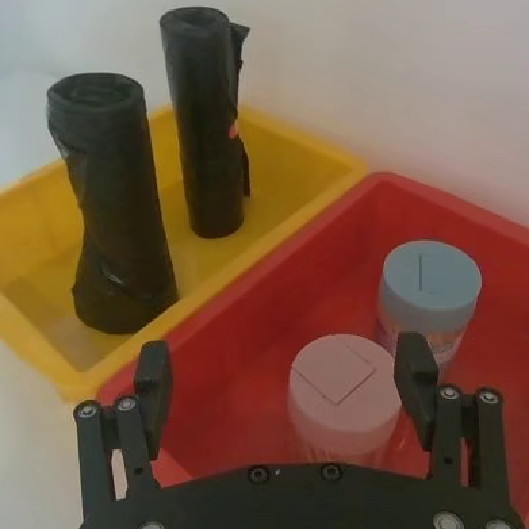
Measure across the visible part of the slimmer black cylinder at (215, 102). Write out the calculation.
Actual span ≈ 16.0 cm
Opposite edges: (201, 6), (234, 230)
Span in the image = √((234 − 201)² + (230 − 6)²) = 226 px
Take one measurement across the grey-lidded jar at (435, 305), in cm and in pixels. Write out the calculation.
Actual span ≈ 4.7 cm
Opposite edges: (380, 283), (469, 319)
Span in the image = √((469 − 380)² + (319 − 283)²) = 96 px
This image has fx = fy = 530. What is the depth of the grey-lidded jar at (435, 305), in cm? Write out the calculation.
Distance = focal length × actual span / span in the image = 530 × 4.7 / 96 = 25.9 cm
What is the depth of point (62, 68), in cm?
62.5
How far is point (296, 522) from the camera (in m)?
0.103
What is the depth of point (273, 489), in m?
0.110
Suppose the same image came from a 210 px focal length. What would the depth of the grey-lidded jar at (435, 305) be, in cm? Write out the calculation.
Distance = focal length × actual span / span in the image = 210 × 4.7 / 96 = 10.3 cm
